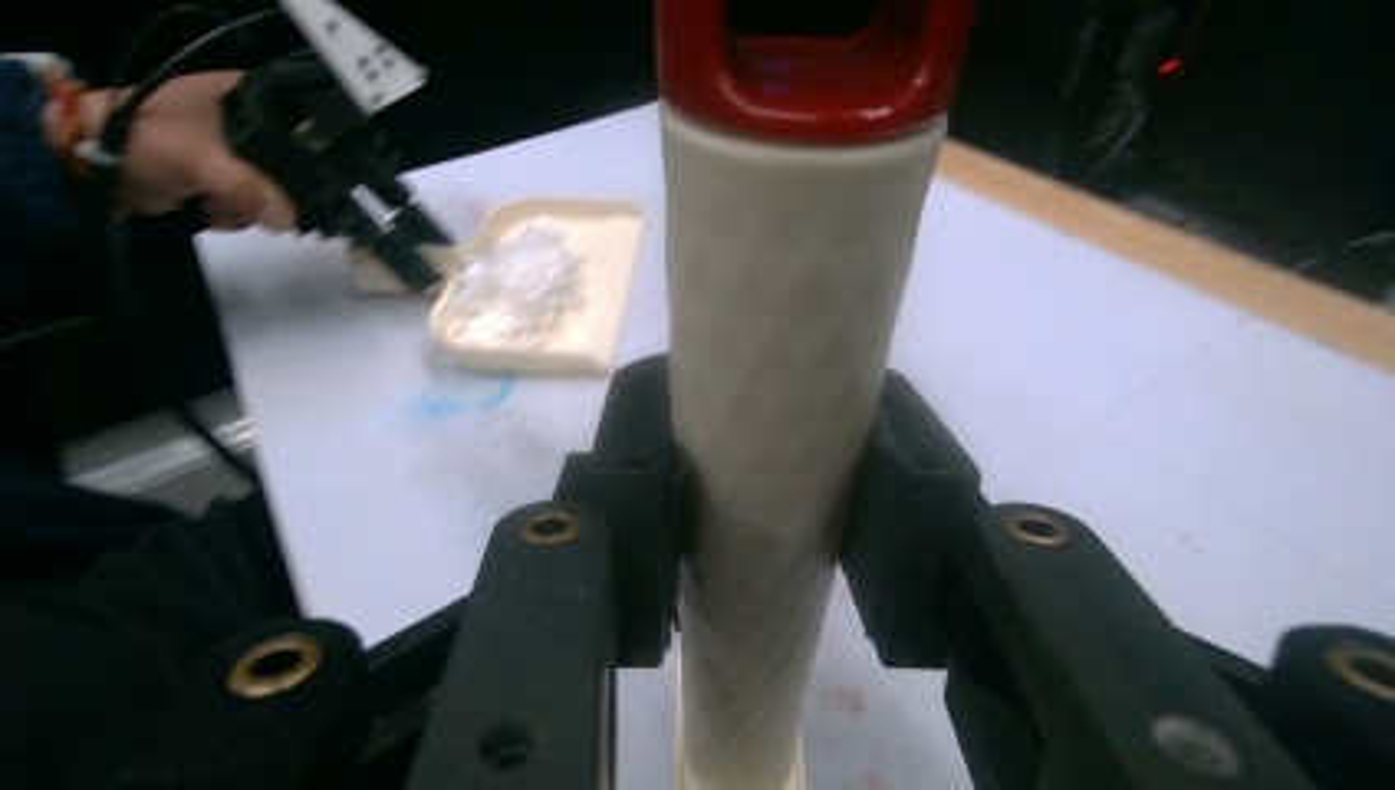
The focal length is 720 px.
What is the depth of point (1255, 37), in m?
1.541
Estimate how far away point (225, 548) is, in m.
0.389
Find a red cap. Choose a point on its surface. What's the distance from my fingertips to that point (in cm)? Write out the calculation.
Where the fingertips would meet: pixel (753, 436), depth: about 11.2 cm
Red cap: pixel (853, 90), depth: about 6.0 cm
Ahead = object depth - fingertip depth = 6.0 - 11.2 = -5.2 cm
Right of the fingertips: about 0.4 cm
Down from the fingertips: about -3.2 cm
Total distance = sqrt(ahead^2 + right^2 + down^2) = sqrt((-5.2)^2 + 0.4^2 + (-3.2)^2) = 6.1 cm
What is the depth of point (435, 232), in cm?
44.9
